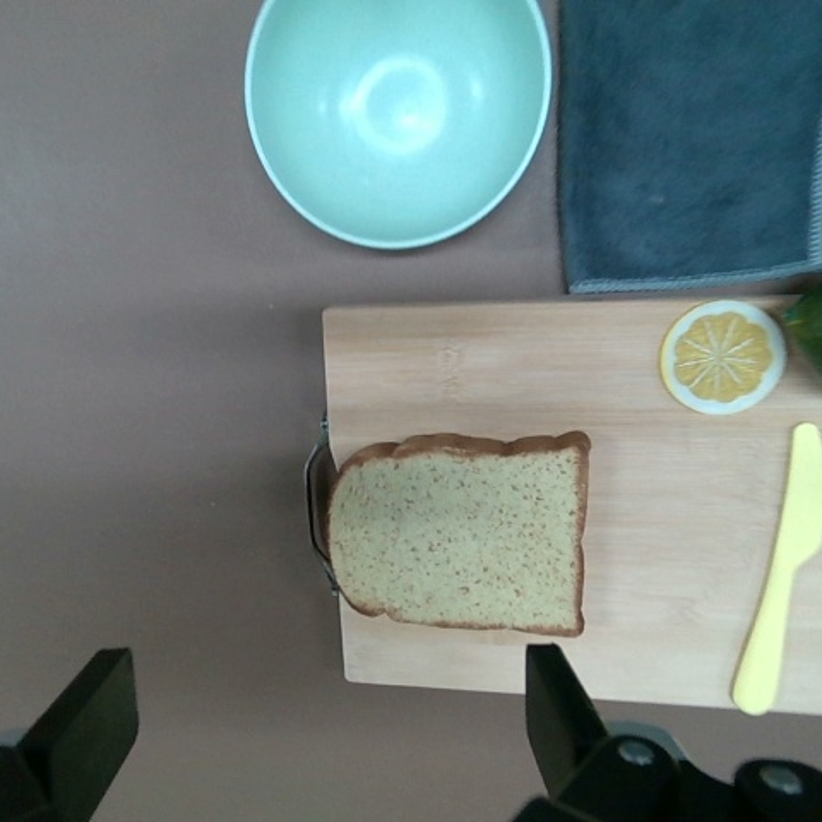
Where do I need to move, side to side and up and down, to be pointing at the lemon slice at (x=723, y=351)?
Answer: Approximately 186 millimeters right and 71 millimeters up.
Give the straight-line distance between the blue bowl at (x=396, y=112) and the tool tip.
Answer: 267 millimeters from the fingertips.
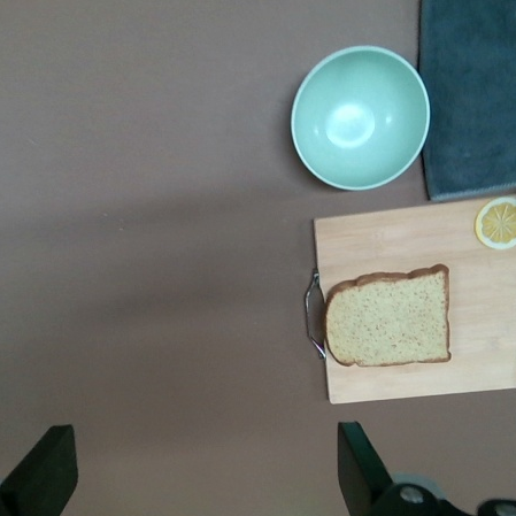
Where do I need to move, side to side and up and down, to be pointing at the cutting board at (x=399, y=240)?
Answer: Approximately 198 millimeters right and 51 millimeters up.
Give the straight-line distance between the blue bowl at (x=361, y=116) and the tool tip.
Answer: 403 millimeters from the fingertips.
